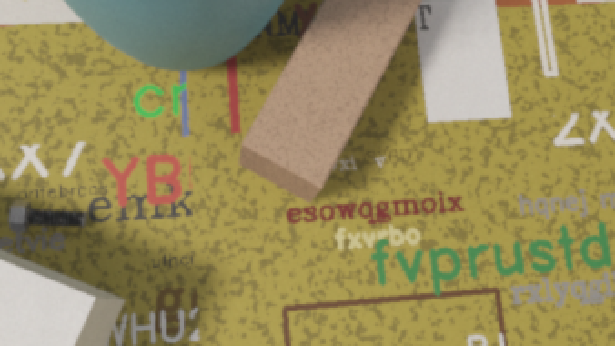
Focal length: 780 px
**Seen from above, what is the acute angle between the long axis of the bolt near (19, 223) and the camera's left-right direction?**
2 degrees.

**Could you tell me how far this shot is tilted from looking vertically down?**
11 degrees.

